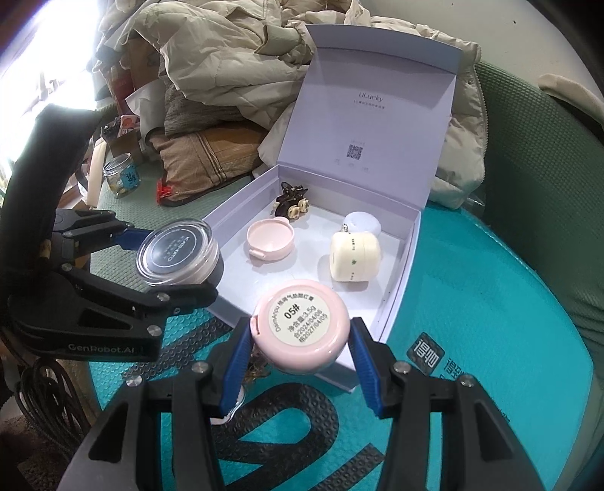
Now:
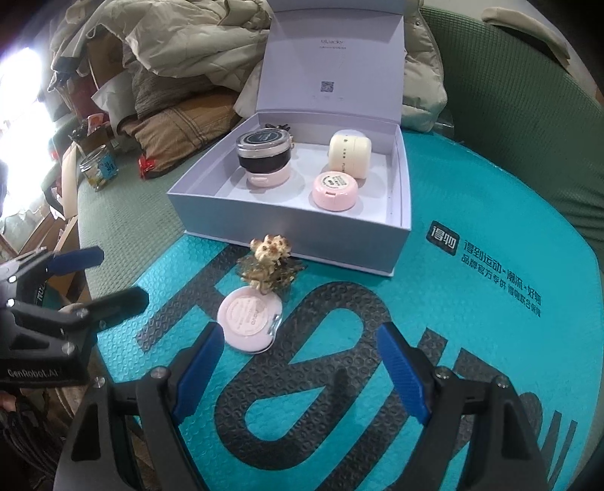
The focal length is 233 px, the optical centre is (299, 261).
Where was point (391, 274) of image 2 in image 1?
[351, 390]
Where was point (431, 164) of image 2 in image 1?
[447, 255]
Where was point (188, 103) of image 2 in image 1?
[215, 132]
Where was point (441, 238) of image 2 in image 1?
[422, 354]
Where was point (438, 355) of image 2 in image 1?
[367, 470]
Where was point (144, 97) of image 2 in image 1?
[173, 115]
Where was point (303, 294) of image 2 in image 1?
[266, 387]
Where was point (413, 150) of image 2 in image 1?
[432, 233]
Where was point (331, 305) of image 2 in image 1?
[287, 403]
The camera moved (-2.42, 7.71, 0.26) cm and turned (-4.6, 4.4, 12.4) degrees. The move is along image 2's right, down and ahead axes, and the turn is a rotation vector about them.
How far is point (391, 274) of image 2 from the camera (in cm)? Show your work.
Match in image 1: (351, 390)
Lens distortion: too large to triangulate
Depth ≈ 19.2 cm
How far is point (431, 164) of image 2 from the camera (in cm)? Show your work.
Match in image 1: (447, 255)
Lens distortion: too large to triangulate
Depth ≈ 30.1 cm
